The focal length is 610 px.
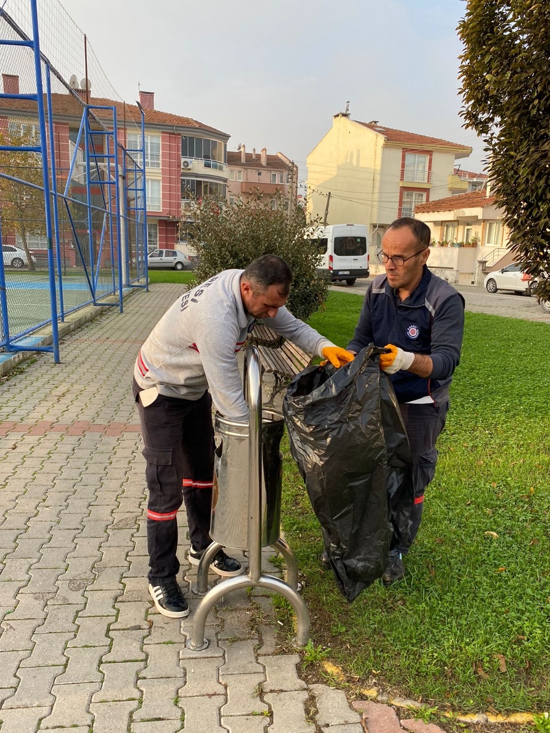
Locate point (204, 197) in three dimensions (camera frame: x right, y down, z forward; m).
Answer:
(-1.04, -2.48, 8.98)

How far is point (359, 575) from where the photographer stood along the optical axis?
7.95ft

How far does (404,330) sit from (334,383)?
0.57m

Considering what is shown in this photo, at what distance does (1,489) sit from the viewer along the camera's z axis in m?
4.11

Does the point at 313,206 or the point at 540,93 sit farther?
the point at 313,206

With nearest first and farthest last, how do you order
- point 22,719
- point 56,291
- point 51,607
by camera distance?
1. point 22,719
2. point 51,607
3. point 56,291

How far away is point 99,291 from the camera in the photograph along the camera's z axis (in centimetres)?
1425

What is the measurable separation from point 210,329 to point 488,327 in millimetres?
11754

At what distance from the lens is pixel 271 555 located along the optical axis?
3390mm

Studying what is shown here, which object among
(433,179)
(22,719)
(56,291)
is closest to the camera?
(22,719)

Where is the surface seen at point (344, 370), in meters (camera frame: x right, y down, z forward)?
(0.27, 0.02, 2.38)

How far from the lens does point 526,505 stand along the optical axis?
388 cm

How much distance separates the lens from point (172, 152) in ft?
146

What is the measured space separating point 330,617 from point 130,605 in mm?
944

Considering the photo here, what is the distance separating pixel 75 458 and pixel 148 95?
4948 centimetres

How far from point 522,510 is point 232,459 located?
223 centimetres

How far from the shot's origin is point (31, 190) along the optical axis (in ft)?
26.7

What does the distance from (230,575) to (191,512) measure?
384mm

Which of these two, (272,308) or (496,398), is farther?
(496,398)

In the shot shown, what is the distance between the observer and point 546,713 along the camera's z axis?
2.18 meters

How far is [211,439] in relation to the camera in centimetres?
301

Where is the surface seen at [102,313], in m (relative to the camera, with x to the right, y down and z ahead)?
(-3.85, -1.17, 13.58)
